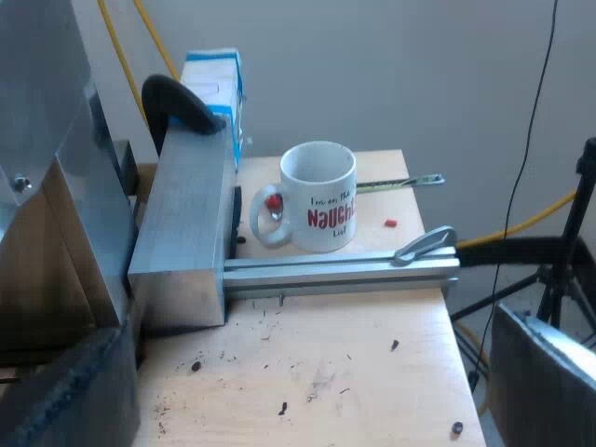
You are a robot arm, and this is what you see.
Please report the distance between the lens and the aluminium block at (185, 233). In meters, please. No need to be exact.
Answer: 0.55
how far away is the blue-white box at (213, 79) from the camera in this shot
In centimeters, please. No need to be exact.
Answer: 81
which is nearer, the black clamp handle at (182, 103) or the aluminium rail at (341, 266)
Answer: aluminium rail
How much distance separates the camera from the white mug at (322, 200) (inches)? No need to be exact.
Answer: 23
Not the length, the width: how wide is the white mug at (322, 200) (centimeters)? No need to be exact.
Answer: 11
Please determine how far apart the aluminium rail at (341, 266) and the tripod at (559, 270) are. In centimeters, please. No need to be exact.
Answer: 65
